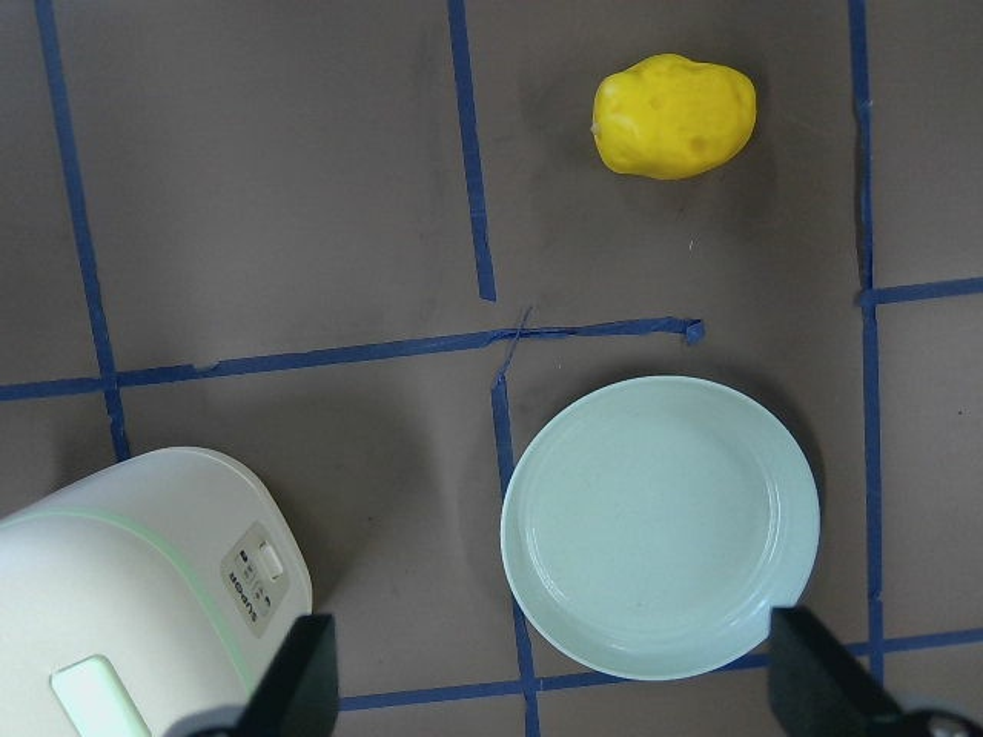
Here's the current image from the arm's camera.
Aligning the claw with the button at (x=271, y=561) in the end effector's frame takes 5.3 in left and 2.7 in down.
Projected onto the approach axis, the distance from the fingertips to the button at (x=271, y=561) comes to 8.9 in.
